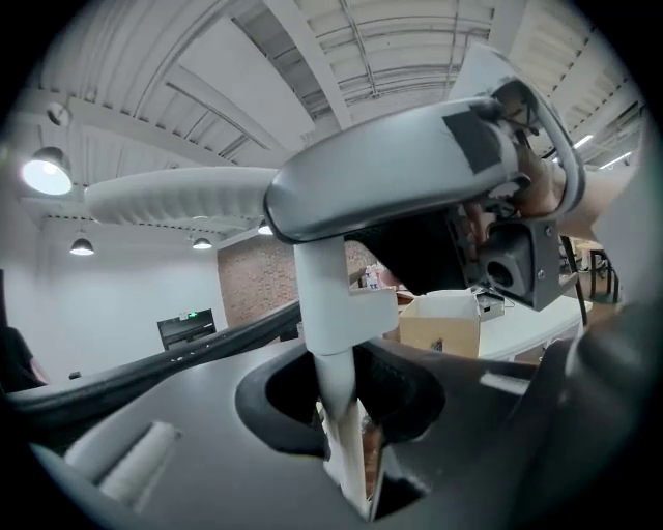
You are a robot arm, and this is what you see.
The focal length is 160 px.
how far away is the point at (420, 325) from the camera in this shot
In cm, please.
44.7 cm

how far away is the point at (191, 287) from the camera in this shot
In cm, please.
407.2 cm

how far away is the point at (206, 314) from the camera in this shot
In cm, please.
450.5 cm

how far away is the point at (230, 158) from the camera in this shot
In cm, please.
200.6 cm

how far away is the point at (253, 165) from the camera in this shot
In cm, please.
233.0 cm

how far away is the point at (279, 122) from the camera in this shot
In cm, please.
132.3 cm

